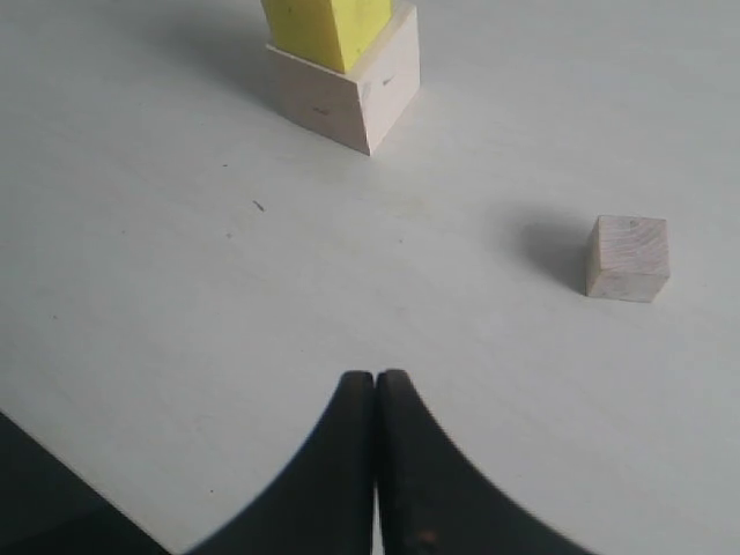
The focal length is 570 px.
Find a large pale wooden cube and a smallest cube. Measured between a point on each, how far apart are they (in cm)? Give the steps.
Large pale wooden cube: at (353, 106), depth ≈ 40.6 cm
Smallest cube: at (628, 268), depth ≈ 33.7 cm
Difference in the image plane ≈ 19.9 cm
Depth difference = 40.6 - 33.7 = 6.9 cm
Distance = √(difference in the image plane² + depth difference²) = √(19.9² + 6.9²) = 21.1 cm
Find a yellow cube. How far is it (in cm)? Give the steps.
Pixel: (327, 34)
Opposite edges: (272, 36), (376, 36)
Apparent size = 376 - 272 = 104 px
Actual size ≈ 7.1 cm
Distance from the camera = focal length · actual size / apparent size = 570 · 7.1 / 104 = 38.9 cm
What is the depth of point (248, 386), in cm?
37.7
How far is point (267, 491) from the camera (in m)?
0.075
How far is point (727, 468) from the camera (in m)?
0.318
